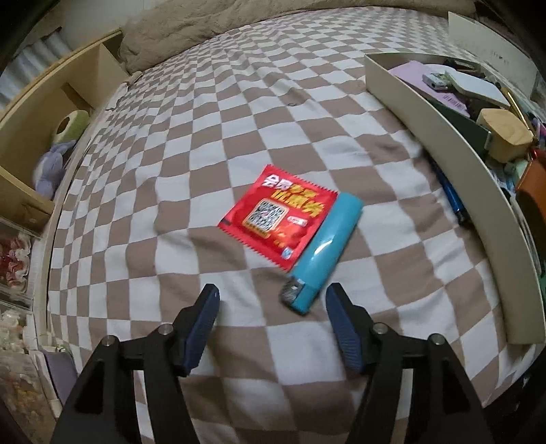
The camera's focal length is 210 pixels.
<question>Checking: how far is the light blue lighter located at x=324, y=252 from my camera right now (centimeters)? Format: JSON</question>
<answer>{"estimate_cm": 12}</answer>
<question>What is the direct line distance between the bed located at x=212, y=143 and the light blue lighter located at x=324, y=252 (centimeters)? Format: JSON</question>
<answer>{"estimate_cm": 16}</answer>
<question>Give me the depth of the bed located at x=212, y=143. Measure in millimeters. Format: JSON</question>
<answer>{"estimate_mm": 201}</answer>
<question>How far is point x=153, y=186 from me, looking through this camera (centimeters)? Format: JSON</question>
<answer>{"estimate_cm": 19}</answer>
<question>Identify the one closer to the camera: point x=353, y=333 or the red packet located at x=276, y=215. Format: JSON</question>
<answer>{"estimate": "point x=353, y=333"}</answer>
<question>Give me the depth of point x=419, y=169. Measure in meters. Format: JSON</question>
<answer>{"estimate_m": 0.14}</answer>
